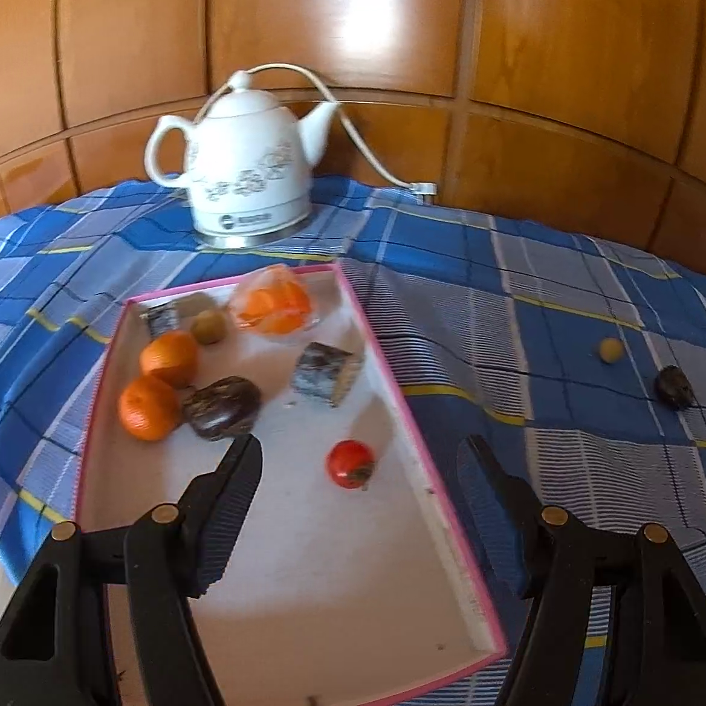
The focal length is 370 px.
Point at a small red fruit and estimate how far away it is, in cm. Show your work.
Position in the image: (349, 462)
Edge pixels: (339, 485), (361, 442)
Size in the image = √((361 - 339)² + (485 - 442)²) = 48 px
Physical size ≈ 2.5 cm
Distance = focal length × physical size / size in the image = 370 × 2.5 / 48 = 19.3 cm
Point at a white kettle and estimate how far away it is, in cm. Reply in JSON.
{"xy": [252, 156], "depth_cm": 33.8}
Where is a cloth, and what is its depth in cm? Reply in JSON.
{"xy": [490, 314], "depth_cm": 32.4}
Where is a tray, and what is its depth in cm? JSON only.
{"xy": [346, 595], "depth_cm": 14.8}
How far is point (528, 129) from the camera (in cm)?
43.4
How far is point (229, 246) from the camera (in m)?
0.396
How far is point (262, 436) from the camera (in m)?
0.215
